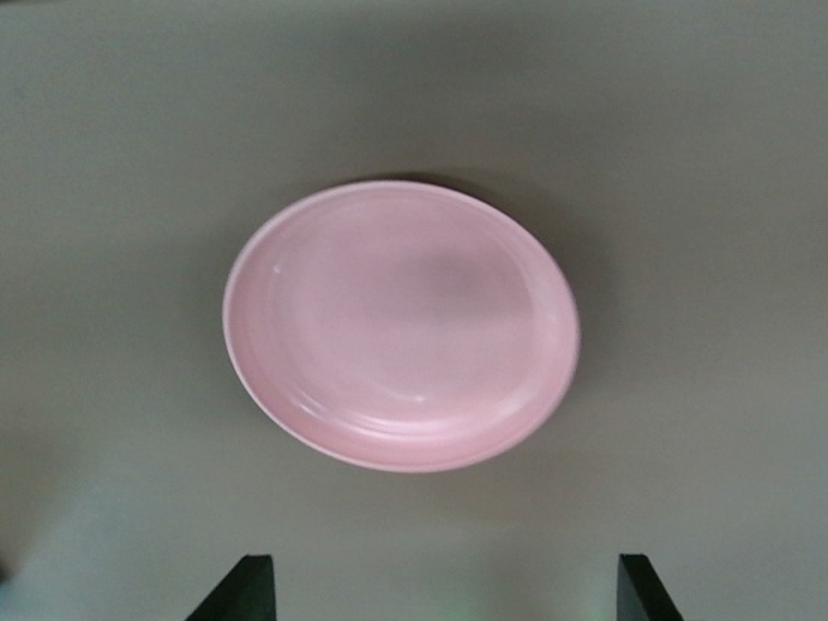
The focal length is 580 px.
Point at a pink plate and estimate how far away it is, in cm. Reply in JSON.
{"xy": [401, 329], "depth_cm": 35.0}
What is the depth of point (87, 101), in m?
0.272
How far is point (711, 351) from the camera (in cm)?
36.9
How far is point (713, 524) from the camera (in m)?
0.472
